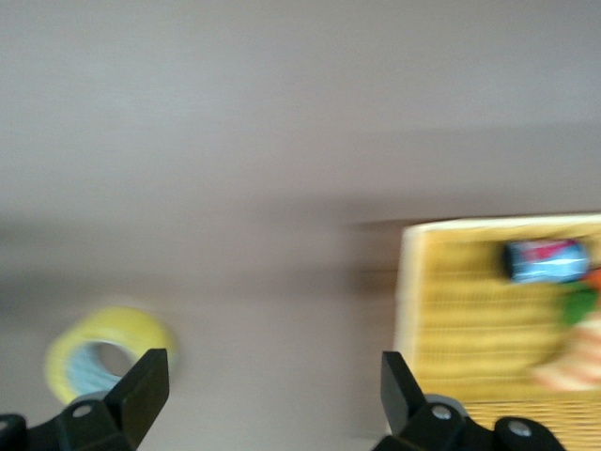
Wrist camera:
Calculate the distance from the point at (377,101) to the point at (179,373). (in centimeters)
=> 38.5
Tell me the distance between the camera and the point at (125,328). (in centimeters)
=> 38.9
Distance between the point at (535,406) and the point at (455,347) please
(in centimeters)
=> 14.0
